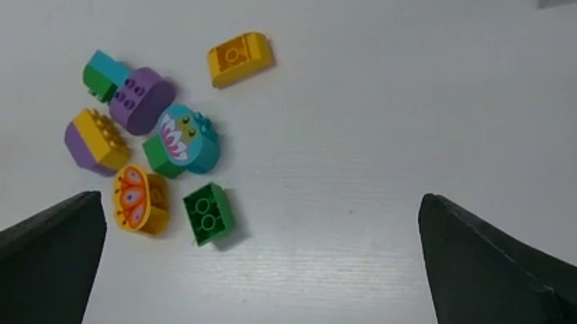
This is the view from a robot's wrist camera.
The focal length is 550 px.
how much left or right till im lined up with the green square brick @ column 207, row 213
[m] left by 0.059
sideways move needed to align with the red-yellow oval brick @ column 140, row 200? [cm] left by 12.1
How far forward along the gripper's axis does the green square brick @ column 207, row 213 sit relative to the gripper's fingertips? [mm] 174
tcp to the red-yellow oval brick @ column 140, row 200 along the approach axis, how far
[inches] 7.5
